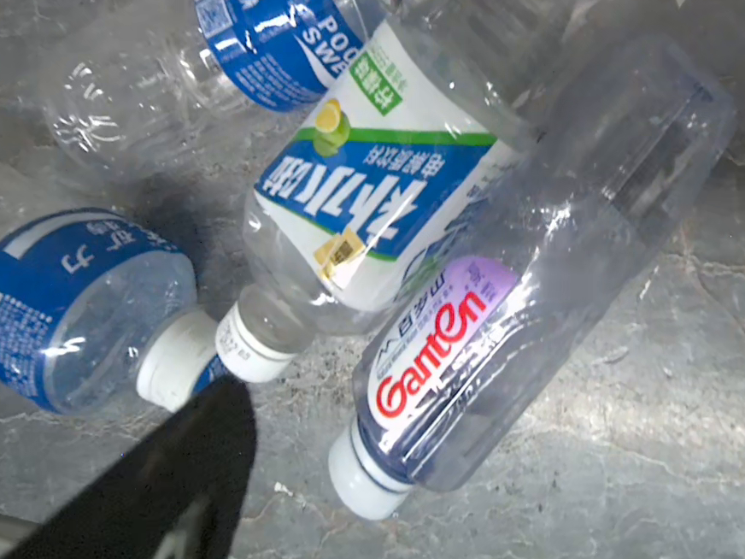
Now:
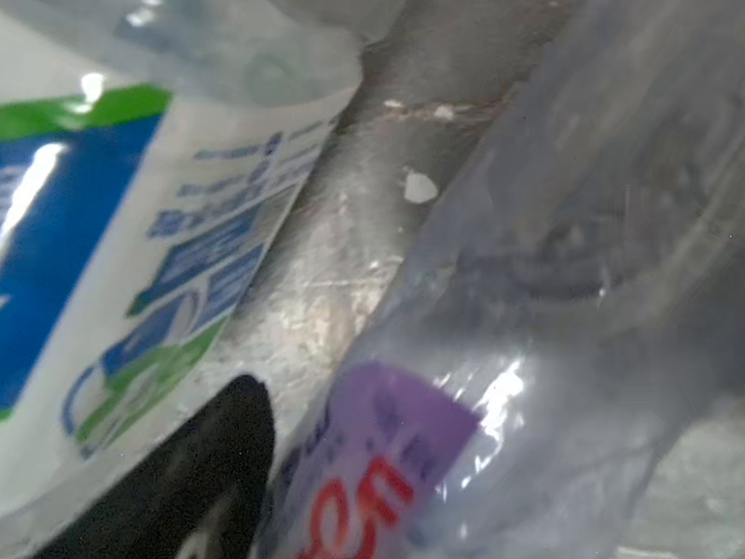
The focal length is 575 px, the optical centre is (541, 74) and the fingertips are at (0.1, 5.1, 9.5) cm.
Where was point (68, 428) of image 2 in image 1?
[404, 277]
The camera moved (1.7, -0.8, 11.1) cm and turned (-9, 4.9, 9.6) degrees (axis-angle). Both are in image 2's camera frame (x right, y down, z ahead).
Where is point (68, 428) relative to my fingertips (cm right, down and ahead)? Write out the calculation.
Match in image 1: (404, 277)
Lens distortion: small
Corrected for the turn = (404, 277) rotated by (9, -4.9, -9.6) degrees = (386, 207)
Shift in x = 386 − 68 = 318 px
Pixels from centre = 386 − 541 = -155 px
Depth = (focal length × move right − pixels from centre × move ahead) / shift = (575 × 1.7 − (-155) × 11.1) / 318 = (977.5 − (-1720.5)) / 318 = 2698 / 318 = 8.5 cm
Right of the camera ≈ -7.0 cm
Down from the camera ≈ 4.9 cm
Offset = (right, down, depth) − fingertips = (-7.0, 4.9, 8.5) − (0.1, 5.1, 9.5) = (-7.1, -0.2, -1.0) cm
Between the fingers? no
